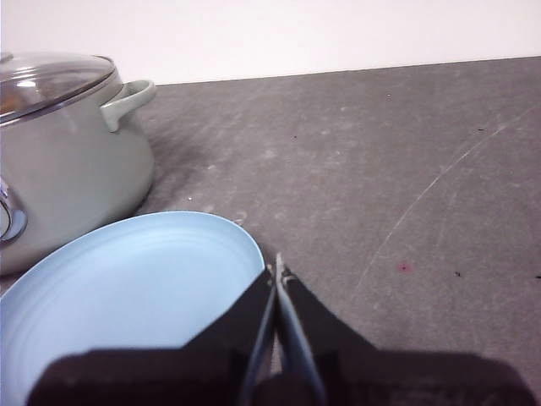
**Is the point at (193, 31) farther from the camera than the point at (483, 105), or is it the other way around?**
The point at (193, 31).

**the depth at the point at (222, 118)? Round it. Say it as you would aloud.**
Sixty-one centimetres.

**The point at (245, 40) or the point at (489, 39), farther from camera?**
The point at (245, 40).

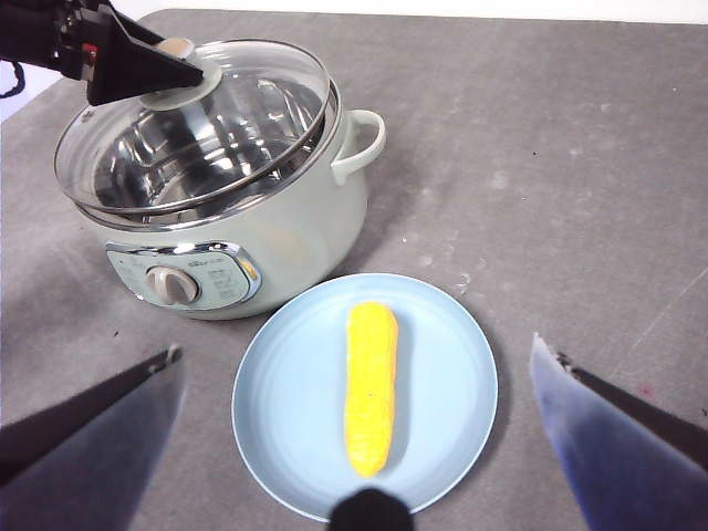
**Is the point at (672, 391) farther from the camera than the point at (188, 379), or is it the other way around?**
The point at (188, 379).

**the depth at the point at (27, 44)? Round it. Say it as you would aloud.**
Thirty-two centimetres.

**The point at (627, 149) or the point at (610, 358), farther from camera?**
The point at (627, 149).

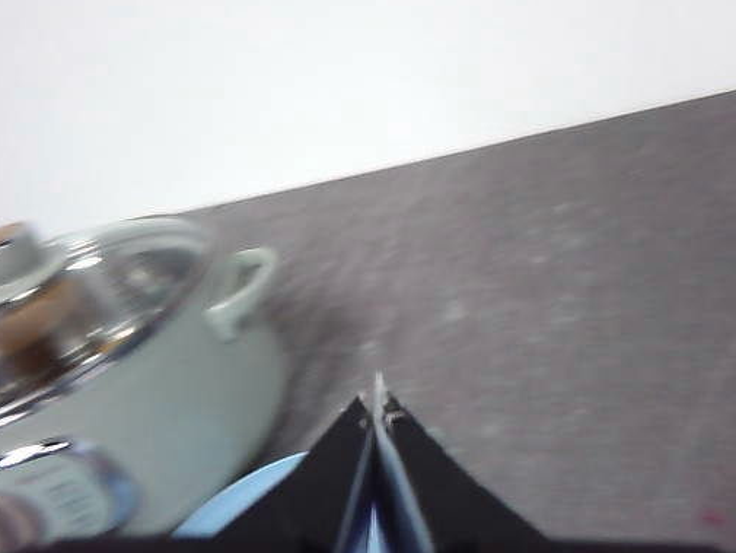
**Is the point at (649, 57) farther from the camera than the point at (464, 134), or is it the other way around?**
The point at (464, 134).

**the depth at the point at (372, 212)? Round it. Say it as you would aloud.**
Seventy-three centimetres.

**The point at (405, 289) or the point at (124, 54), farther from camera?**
The point at (124, 54).

